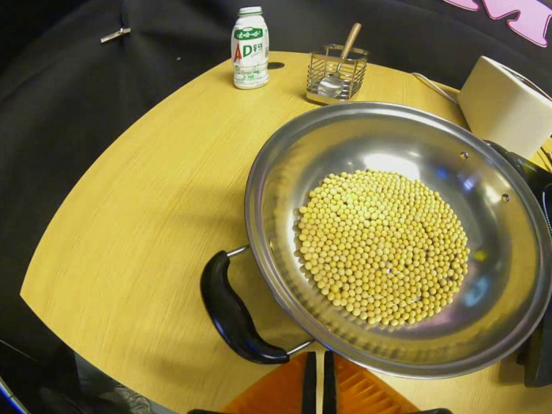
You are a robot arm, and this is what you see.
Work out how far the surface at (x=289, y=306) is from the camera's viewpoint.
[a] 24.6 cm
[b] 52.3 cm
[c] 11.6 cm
c
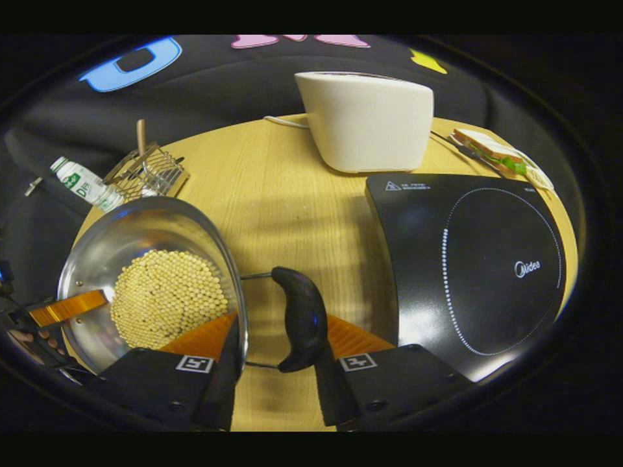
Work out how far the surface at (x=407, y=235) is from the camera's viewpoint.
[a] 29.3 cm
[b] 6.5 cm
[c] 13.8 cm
c
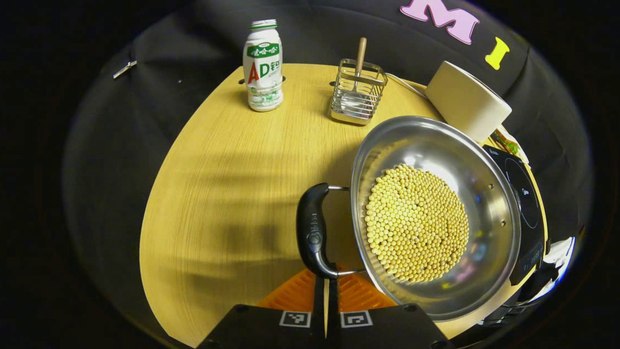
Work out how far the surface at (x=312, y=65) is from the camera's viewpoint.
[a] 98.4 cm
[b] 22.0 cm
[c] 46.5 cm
c
